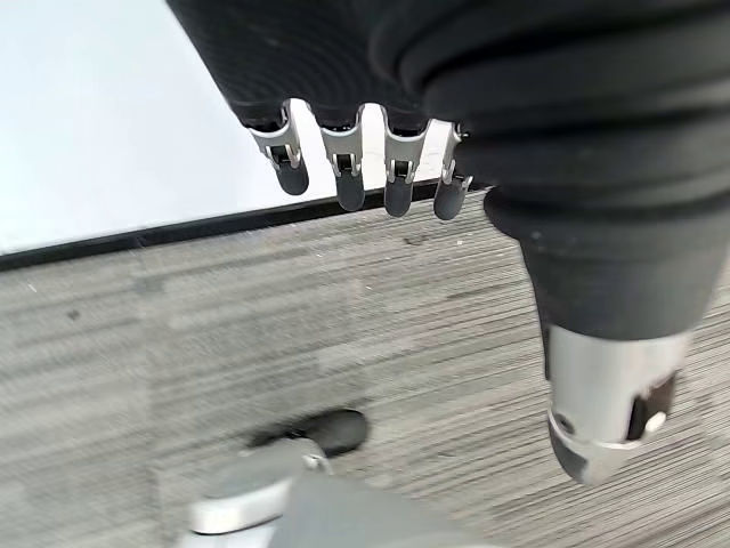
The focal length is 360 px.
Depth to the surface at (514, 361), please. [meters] 0.618 m
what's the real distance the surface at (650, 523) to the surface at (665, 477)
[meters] 0.080 m
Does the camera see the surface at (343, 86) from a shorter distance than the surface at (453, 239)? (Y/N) Y
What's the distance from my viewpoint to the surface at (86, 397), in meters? 0.521 m
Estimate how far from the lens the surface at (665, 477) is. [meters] 0.616 m
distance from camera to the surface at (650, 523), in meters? 0.597 m
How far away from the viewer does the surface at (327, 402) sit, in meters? 0.563 m
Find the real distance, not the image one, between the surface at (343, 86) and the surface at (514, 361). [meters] 0.619 m
